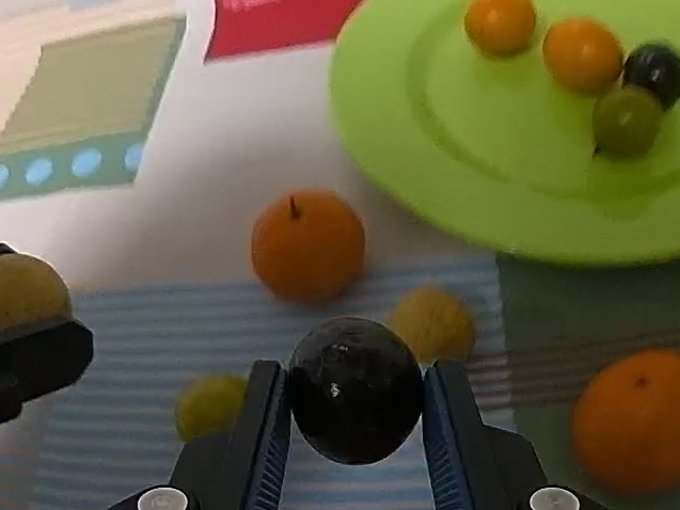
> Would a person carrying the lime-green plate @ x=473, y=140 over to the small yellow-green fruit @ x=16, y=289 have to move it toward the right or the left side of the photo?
left
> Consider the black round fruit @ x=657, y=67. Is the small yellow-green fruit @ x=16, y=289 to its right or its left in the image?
left
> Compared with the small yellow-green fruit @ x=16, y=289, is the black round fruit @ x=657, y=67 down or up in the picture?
up
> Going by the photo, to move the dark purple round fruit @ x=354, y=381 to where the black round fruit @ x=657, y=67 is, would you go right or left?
right
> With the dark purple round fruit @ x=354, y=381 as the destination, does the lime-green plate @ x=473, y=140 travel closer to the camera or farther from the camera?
closer
